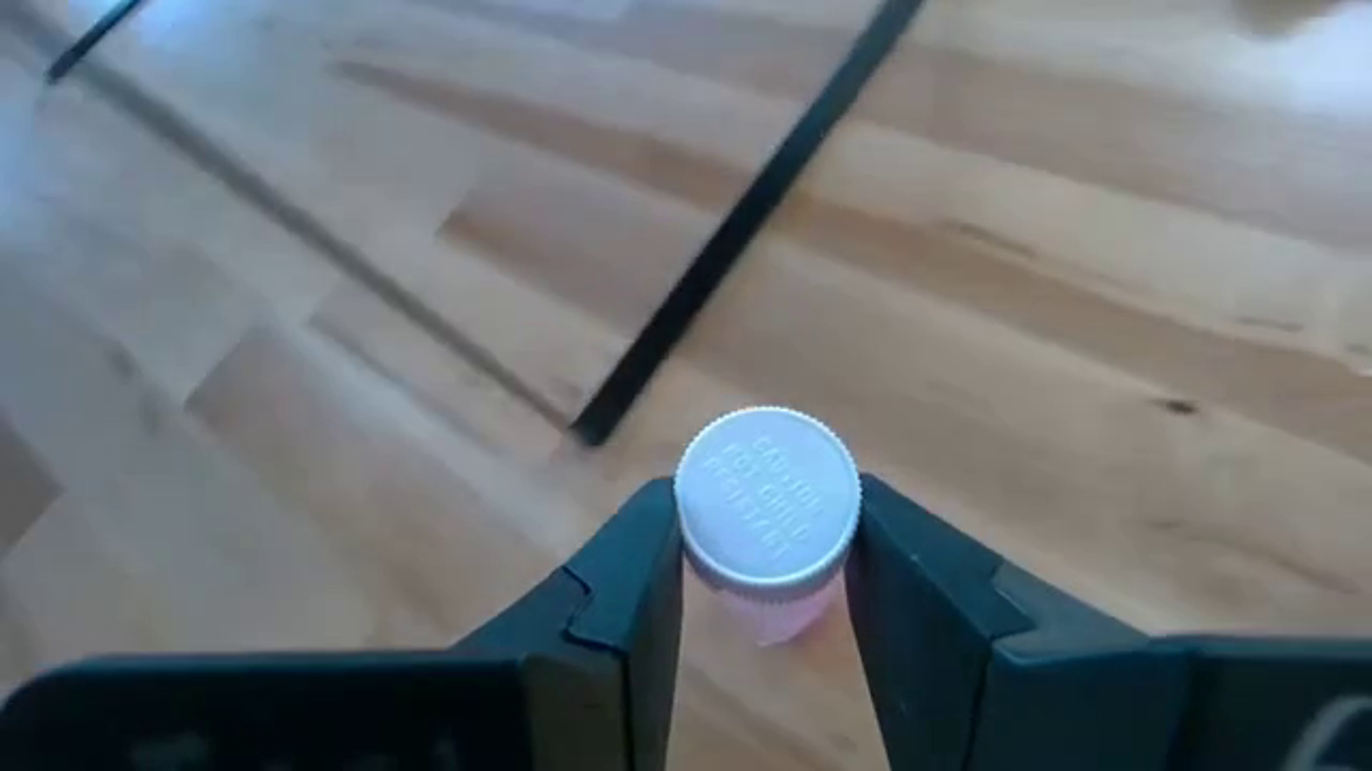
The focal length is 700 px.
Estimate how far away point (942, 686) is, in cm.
6.7
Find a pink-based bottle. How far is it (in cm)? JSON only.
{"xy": [768, 485], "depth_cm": 9.5}
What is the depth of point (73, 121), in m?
0.33
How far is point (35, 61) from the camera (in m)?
0.37
